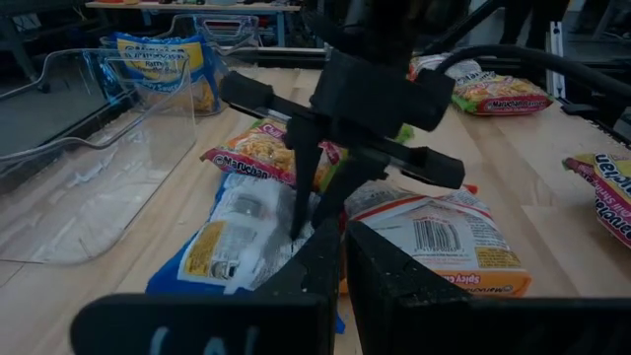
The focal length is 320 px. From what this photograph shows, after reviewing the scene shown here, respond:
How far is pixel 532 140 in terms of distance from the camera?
1.450ft

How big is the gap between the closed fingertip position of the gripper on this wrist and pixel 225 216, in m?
0.124

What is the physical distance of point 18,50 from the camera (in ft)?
10.359

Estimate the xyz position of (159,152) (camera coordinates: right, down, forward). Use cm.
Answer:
(-20.1, -3.6, 40.3)

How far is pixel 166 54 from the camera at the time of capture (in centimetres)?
42.3

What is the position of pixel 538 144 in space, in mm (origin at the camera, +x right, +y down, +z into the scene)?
(301, -49, 431)

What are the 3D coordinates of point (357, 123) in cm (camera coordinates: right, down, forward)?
(2.5, -3.7, 20.6)

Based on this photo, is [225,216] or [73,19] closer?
[225,216]

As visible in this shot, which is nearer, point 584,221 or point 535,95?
point 584,221

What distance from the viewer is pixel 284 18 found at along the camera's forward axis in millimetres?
2920

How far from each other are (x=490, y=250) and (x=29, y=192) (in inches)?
17.50

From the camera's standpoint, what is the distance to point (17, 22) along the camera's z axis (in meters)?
3.197

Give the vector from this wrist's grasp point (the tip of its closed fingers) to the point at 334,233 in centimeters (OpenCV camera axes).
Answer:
(-0.5, -0.4, -1.8)

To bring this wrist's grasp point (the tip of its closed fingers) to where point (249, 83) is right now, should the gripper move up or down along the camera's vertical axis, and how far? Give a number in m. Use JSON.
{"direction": "up", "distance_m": 0.083}

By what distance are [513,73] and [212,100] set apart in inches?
24.81

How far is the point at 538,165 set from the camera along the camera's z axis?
0.387m

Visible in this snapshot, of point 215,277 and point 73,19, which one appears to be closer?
point 215,277

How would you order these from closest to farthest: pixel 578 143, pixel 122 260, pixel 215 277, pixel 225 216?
pixel 215 277, pixel 225 216, pixel 122 260, pixel 578 143

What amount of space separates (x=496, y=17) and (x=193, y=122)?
0.670 meters

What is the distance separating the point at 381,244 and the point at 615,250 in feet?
0.991

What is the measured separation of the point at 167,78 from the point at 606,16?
642.4 centimetres

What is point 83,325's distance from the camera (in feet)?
0.111

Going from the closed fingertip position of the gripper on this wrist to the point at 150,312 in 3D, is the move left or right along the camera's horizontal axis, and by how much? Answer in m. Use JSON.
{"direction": "left", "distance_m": 0.028}

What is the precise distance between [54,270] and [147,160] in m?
0.165

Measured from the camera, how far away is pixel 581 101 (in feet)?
2.163

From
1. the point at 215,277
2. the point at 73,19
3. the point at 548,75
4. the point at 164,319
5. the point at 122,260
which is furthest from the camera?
the point at 73,19

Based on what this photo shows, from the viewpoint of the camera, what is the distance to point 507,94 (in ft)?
1.609
